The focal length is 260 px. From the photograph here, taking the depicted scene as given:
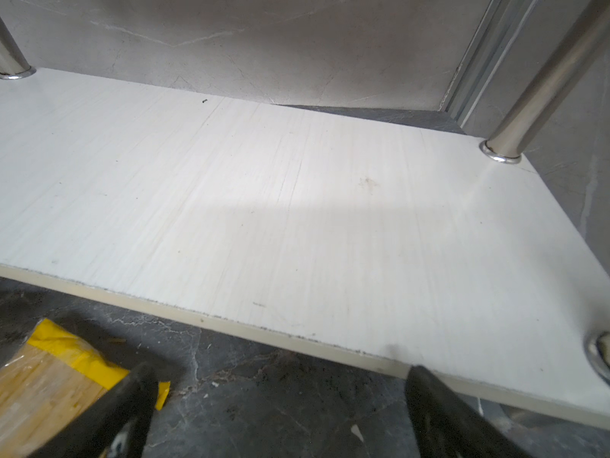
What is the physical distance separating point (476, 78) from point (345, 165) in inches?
14.00

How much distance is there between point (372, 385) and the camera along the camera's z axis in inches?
6.45

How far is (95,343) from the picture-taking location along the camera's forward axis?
156 millimetres

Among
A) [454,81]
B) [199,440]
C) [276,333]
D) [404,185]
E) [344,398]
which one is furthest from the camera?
[454,81]

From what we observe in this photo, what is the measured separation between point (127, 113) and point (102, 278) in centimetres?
15.9

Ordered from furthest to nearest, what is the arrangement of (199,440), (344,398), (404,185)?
(404,185), (344,398), (199,440)

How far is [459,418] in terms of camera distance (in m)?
0.073

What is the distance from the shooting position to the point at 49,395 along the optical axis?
0.389 ft

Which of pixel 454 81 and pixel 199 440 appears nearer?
pixel 199 440

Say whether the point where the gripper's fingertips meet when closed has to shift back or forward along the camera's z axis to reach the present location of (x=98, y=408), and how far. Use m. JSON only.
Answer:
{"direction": "back", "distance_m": 0.030}

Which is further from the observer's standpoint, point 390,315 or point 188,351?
point 188,351

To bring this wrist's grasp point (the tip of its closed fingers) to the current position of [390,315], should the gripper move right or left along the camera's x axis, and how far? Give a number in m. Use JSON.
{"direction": "right", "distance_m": 0.049}

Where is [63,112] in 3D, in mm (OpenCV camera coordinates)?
(-206, -93, 200)

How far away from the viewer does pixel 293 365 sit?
16.5 cm

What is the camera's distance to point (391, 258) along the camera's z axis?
0.145m

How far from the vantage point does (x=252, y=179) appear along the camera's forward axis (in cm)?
17.3

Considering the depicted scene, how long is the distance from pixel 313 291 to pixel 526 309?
105mm

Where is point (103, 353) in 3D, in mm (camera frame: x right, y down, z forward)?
(-129, 75, 153)

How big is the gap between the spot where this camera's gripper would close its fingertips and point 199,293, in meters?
0.052

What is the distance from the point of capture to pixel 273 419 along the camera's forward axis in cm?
14.5

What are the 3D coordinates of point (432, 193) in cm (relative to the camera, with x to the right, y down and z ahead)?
(8.7, -2.3, 18.5)

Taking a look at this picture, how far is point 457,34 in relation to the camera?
15.35 inches

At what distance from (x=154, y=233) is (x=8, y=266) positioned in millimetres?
69

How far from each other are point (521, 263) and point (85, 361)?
0.811 ft

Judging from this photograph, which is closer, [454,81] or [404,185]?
[404,185]

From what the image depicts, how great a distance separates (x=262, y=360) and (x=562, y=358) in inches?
5.84

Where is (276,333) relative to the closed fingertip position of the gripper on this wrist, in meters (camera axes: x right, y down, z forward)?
(-0.004, -0.007, 0.019)
